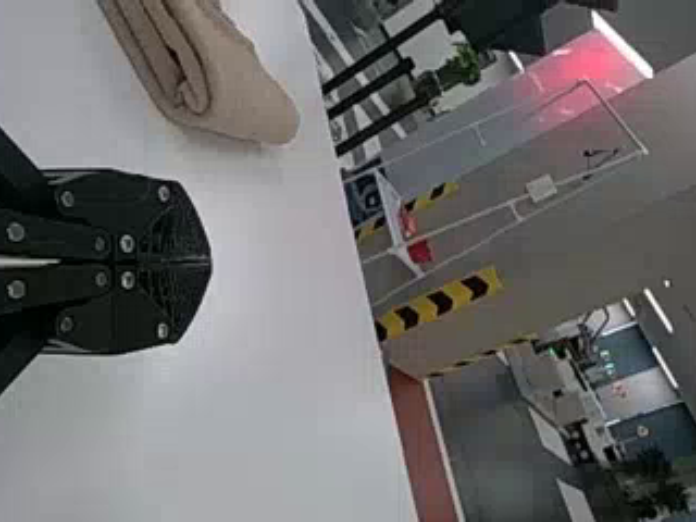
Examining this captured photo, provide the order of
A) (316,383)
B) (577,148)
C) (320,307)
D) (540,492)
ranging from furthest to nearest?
(540,492)
(577,148)
(320,307)
(316,383)

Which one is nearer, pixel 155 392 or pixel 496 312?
pixel 155 392

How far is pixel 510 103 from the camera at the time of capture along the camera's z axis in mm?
2668

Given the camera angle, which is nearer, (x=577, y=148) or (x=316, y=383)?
(x=316, y=383)

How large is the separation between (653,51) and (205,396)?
557.5 cm

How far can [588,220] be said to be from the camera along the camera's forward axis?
2.080 metres

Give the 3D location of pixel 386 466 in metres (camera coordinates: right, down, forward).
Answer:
(0.039, 0.207, 0.473)

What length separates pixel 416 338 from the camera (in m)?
2.553

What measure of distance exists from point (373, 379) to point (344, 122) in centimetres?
420.4

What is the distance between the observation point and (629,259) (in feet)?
7.370

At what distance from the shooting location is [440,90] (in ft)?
33.617

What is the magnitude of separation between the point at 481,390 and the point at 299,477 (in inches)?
171.98

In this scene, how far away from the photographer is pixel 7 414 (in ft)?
0.690

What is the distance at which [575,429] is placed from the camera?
8.420 m

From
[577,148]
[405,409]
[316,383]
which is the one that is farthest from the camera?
[405,409]

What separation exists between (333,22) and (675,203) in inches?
209.72

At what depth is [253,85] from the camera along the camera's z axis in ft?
1.463

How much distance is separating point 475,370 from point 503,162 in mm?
2584

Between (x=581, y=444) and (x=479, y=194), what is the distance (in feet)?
25.516

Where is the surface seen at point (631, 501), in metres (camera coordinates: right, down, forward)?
(6.656, 5.641, 10.719)

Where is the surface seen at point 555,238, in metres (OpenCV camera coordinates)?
(0.960, -0.106, 2.136)

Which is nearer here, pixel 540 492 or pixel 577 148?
pixel 577 148

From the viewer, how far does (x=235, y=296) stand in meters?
0.388
